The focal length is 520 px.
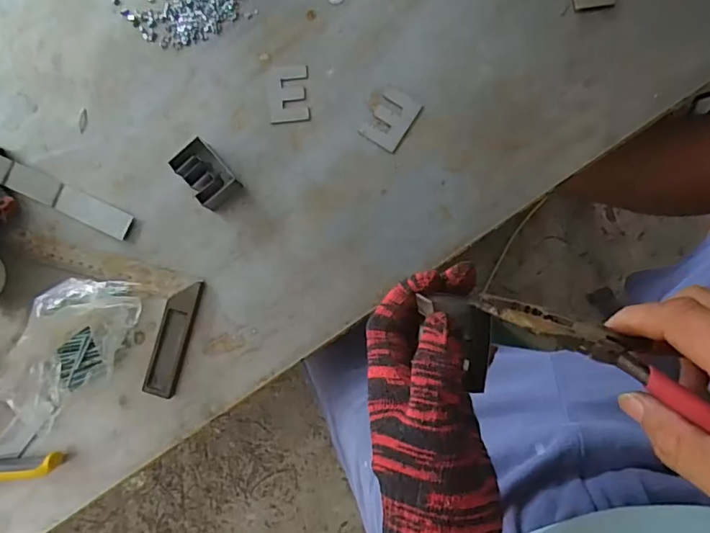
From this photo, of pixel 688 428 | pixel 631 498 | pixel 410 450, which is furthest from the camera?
pixel 631 498

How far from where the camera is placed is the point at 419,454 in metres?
0.26

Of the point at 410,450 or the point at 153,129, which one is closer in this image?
the point at 410,450

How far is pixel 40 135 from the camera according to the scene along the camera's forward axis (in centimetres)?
51.4

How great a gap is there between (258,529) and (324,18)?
1.13m

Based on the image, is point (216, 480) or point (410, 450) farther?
point (216, 480)

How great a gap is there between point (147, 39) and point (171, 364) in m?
0.31

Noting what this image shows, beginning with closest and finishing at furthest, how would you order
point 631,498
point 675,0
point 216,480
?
point 631,498, point 675,0, point 216,480

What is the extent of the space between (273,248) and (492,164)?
216mm

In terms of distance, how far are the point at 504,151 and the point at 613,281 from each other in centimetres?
86.3

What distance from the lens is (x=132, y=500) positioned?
4.036 ft

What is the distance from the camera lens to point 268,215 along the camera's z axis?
19.26 inches

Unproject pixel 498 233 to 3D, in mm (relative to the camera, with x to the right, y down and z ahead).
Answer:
(334, -78, 1211)

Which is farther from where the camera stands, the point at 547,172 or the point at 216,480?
the point at 216,480

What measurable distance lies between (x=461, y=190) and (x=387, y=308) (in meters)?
0.20

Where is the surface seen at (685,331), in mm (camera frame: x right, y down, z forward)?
(141, 28, 223)

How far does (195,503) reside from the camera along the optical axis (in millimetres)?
1229

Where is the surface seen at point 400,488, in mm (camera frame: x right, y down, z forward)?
(23, 112, 264)

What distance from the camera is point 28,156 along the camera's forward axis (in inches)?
20.07

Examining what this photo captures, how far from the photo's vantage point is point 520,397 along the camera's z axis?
1.468 ft

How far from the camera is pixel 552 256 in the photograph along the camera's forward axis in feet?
3.96

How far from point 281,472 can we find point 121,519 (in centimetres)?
39.6

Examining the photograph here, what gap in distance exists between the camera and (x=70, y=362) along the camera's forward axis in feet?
1.58
